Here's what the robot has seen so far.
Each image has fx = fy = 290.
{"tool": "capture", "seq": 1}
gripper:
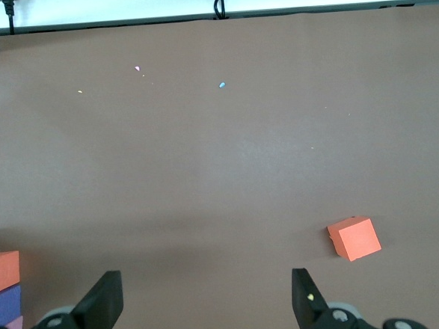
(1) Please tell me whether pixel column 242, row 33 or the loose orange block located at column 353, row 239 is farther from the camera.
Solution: pixel column 242, row 33
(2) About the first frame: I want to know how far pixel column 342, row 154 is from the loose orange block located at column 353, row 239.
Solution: approximately 17.0 cm
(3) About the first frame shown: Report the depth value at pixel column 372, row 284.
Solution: approximately 55.8 cm
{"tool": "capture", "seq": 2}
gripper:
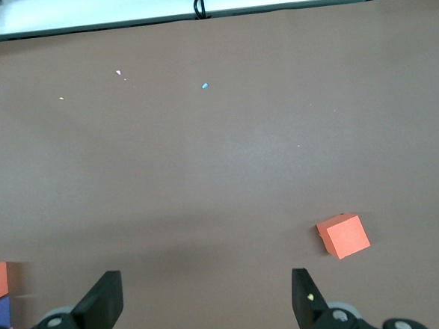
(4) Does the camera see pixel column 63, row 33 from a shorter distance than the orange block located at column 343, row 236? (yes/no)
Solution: no
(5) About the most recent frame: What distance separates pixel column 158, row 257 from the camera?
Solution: approximately 56.6 cm
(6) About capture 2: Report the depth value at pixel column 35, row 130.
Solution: approximately 58.5 cm
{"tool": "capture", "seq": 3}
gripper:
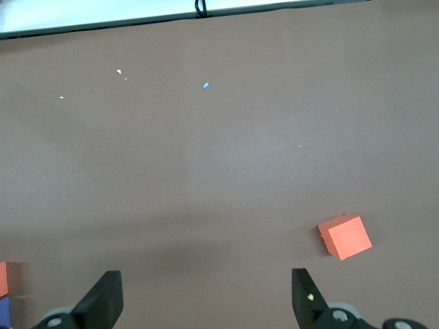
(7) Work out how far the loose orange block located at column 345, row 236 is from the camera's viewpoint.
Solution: approximately 49.9 cm
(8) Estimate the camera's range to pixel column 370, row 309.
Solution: approximately 55.0 cm
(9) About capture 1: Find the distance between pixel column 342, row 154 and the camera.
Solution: approximately 57.5 cm
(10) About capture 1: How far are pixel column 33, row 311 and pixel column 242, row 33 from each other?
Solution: approximately 69.4 cm
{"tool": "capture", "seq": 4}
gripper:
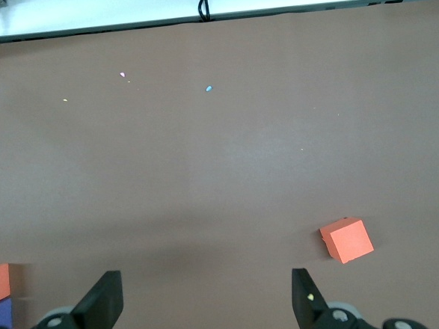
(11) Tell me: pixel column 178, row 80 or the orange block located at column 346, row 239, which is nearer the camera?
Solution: the orange block located at column 346, row 239
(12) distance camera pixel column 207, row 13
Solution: approximately 59.3 cm
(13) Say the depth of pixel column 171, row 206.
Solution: approximately 57.1 cm
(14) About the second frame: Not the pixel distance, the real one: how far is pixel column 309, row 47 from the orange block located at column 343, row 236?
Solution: approximately 37.5 cm
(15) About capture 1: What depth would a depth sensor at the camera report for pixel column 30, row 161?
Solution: approximately 58.9 cm
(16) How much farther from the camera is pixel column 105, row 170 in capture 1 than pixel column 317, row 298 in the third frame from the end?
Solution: 46.8 cm
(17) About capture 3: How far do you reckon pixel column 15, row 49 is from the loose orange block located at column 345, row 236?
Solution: approximately 73.1 cm
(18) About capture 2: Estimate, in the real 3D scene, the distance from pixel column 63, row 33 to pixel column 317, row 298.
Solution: approximately 68.9 cm
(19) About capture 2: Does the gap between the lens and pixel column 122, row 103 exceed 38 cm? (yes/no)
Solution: yes
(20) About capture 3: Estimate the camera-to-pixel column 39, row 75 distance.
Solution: approximately 58.7 cm
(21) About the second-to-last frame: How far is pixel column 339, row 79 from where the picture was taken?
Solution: approximately 57.4 cm
